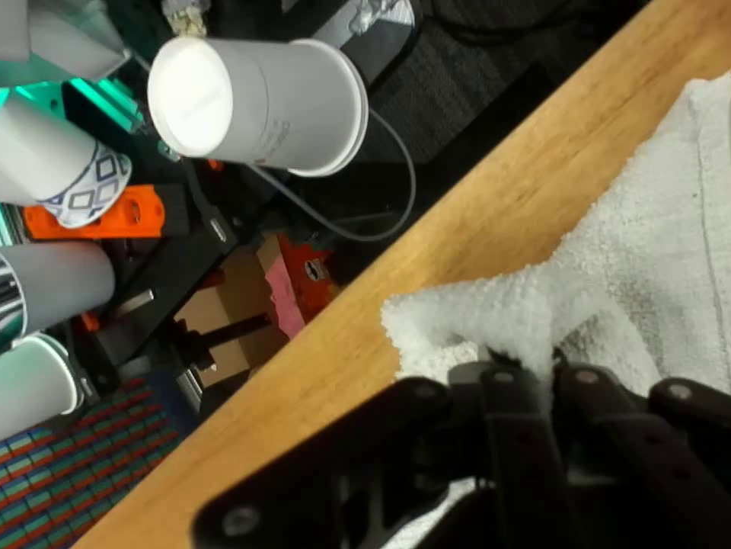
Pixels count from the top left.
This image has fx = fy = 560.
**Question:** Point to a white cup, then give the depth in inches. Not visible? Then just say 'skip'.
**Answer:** [257, 92], 11.9 inches

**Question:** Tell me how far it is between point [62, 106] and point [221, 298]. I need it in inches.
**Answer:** 35.5 inches.

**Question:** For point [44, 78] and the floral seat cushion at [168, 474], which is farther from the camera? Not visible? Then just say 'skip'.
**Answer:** skip

